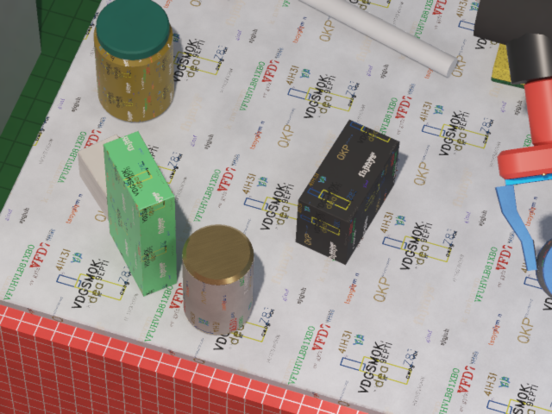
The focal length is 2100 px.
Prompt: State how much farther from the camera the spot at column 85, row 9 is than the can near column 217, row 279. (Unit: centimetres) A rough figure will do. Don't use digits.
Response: One hundred forty-three centimetres.

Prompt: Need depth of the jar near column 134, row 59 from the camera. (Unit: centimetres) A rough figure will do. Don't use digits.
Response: Two hundred twenty-nine centimetres.

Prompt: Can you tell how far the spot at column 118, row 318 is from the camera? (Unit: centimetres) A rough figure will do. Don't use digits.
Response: Two hundred twenty-five centimetres.

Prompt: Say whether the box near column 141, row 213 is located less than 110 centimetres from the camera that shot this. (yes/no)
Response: No.

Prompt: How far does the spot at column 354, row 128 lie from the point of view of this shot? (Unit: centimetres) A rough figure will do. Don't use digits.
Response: Two hundred twenty-nine centimetres.

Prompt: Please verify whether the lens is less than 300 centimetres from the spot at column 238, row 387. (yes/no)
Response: Yes.

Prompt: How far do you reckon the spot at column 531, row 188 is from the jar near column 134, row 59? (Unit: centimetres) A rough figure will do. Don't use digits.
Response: Forty-seven centimetres.

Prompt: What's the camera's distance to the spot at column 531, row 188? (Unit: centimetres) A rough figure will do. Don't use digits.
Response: Two hundred thirty-five centimetres.

